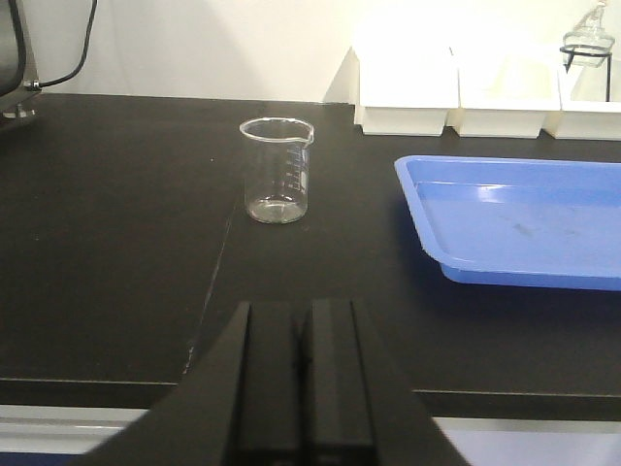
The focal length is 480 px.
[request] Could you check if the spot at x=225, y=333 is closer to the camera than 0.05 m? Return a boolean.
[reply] false
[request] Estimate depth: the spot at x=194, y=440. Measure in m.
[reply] 0.065 m
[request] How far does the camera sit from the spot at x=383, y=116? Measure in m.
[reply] 0.775 m
